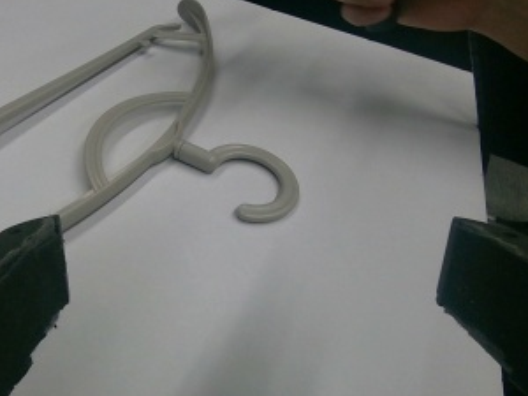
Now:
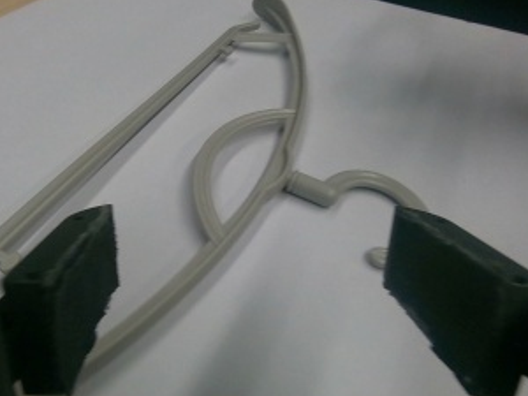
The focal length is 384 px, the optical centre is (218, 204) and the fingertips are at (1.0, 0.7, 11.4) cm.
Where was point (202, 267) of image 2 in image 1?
[81, 209]
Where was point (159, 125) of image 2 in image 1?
[68, 99]
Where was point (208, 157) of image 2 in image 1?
[107, 126]
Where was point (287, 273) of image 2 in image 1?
[161, 221]
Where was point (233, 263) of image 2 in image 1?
[112, 210]
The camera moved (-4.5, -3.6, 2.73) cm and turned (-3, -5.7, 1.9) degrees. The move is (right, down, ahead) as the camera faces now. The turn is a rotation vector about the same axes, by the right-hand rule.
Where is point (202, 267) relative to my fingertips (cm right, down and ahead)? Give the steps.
Match in image 1: (81, 209)
Lens distortion: small
Without the rotation = (81, 209) rotated by (3, 5.7, -1.9) degrees = (123, 193)
Shift in x = 123 - 202 = -79 px
Pixels from centre = 123 - 218 = -95 px
Depth = (focal length * move right - pixels from centre * move ahead) / shift = (384 * (-4.5) - (-95) * 2.73) / (-79) = (-1728 - (-259.35)) / (-79) = -1468.65 / (-79) = 18.6 cm
Right of the camera = (x - centre x) * depth / focal length = (202 - 218) * 18.6 / 384 = -0.8 cm
Down from the camera = (y - centre y) * depth / focal length = (267 - 204) * 18.6 / 384 = 3.1 cm
From the fingertips = (right, down, depth) - fingertips = (-0.8, 3.1, 18.6) - (1.0, 0.7, 11.4) = (-1.8, 2.4, 7.2) cm
Between the fingers? no
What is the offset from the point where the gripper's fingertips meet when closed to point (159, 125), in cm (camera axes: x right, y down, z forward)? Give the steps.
Match in image 1: (68, 99)
Lens distortion: small
Without the rotation = (68, 99) rotated by (3, 5.7, -1.9) degrees = (105, 85)
Shift in x = 105 - 159 = -54 px
Pixels from centre = 105 - 218 = -113 px
Depth = (focal length * move right - pixels from centre * move ahead) / shift = (384 * (-4.5) - (-113) * 2.73) / (-54) = (-1728 - (-308.49)) / (-54) = -1419.51 / (-54) = 26.3 cm
Right of the camera = (x - centre x) * depth / focal length = (159 - 218) * 26.3 / 384 = -4.0 cm
Down from the camera = (y - centre y) * depth / focal length = (125 - 204) * 26.3 / 384 = -5.4 cm
From the fingertips = (right, down, depth) - fingertips = (-4.0, -5.4, 26.3) - (1.0, 0.7, 11.4) = (-5.0, -6.1, 14.9) cm
Between the fingers? no
